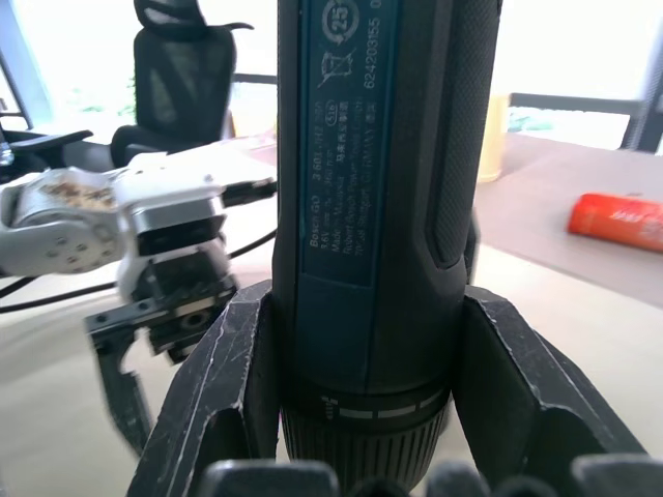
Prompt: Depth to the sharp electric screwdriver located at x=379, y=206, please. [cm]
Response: Depth: 6.3 cm.

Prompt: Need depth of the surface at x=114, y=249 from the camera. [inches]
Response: Around 10.6 in.

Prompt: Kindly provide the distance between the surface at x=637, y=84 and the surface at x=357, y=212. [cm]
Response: Estimated: 103.5 cm.

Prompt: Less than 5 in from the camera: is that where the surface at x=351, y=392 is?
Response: yes

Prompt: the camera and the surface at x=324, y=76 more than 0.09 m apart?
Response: no

